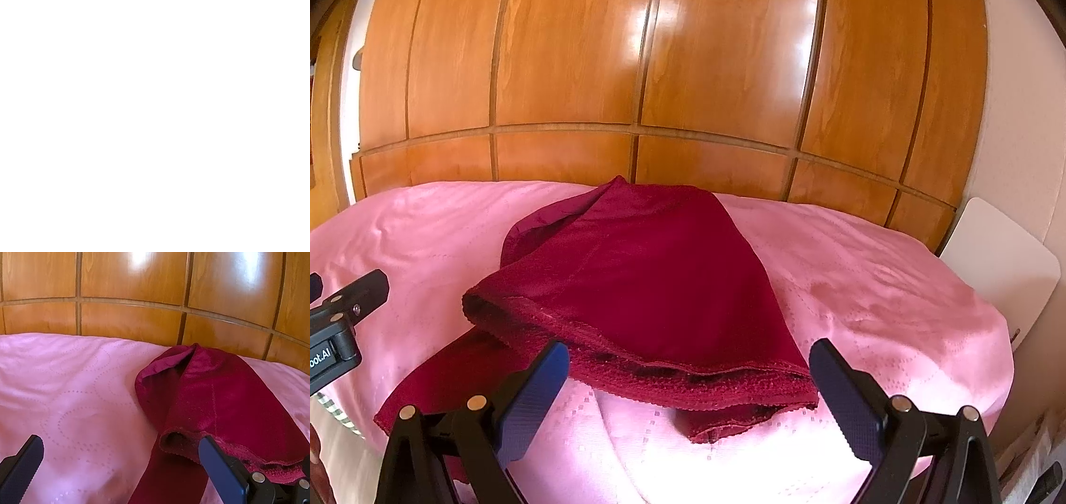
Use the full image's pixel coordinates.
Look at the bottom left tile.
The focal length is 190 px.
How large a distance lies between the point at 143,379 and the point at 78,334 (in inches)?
18.01

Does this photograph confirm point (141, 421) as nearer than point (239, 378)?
Yes

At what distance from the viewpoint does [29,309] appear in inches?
25.01

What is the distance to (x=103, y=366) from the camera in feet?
1.507

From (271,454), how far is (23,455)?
31.3 centimetres

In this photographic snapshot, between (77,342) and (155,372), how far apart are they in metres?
0.313

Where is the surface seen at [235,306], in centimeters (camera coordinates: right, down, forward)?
(31.5, -26.8, 64.5)

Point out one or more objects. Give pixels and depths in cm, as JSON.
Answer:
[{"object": "dark red velvet garment", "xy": [214, 403], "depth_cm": 31.5}, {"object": "tall glossy wooden wardrobe", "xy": [137, 270], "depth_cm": 58.6}, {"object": "pink bed cover", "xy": [13, 400], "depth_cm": 28.7}]

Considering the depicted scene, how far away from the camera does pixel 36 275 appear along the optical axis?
22.21 inches

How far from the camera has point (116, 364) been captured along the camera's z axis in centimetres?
47.6

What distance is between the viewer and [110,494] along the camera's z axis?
190mm

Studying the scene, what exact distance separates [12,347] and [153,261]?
561mm

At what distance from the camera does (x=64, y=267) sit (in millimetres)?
562

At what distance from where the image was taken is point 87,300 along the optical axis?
636 millimetres

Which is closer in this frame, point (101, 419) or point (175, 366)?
point (101, 419)

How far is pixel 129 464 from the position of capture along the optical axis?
234mm

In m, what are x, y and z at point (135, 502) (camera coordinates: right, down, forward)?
(-0.014, 0.118, 0.153)

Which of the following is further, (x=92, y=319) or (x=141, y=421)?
(x=92, y=319)
